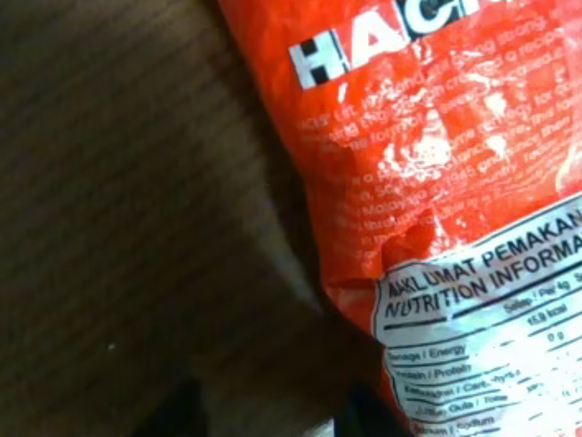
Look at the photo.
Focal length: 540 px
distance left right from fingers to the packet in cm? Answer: 3.4 to the right
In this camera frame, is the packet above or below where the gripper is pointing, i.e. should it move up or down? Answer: up
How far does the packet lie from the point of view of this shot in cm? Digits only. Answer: 6.9
